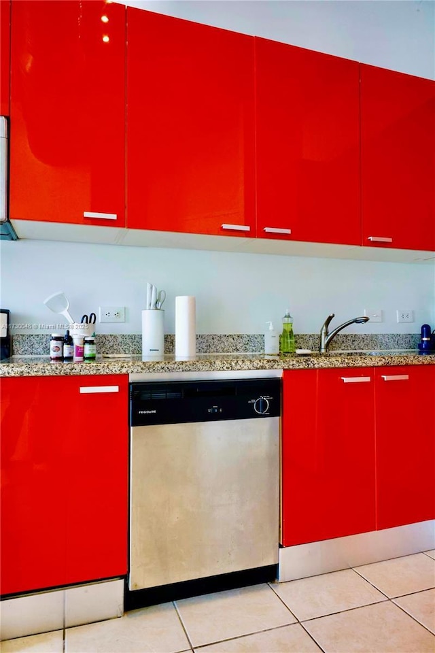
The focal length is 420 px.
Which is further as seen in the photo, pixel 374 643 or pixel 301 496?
pixel 301 496

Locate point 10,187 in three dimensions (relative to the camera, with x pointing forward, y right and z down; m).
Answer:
(1.57, -0.78, -0.52)

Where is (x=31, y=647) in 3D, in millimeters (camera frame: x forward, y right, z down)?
(1352, -601, 1037)

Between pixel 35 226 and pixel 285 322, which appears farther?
pixel 285 322

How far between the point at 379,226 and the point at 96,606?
2063 mm

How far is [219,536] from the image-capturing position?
5.20ft

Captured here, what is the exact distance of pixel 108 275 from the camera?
2020 millimetres

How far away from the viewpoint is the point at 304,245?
2104 millimetres

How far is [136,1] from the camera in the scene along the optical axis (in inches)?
82.6

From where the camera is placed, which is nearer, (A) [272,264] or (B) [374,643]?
(B) [374,643]

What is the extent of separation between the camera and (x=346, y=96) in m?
2.08

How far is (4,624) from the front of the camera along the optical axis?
54.2 inches

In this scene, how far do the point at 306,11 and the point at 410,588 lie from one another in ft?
9.84

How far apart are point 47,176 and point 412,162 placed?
1815 millimetres

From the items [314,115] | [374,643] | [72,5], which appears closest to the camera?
[374,643]

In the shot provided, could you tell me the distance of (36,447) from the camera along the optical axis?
1.40 m

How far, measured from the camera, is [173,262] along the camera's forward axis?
213cm

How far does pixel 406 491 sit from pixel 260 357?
0.90 metres

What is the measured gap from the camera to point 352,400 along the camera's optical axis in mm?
1801

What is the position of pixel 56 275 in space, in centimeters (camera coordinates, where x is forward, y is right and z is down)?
(194, -75, -23)

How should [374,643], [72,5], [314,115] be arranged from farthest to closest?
[314,115], [72,5], [374,643]

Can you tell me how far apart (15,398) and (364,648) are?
139 cm

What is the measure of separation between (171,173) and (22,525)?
56.7 inches
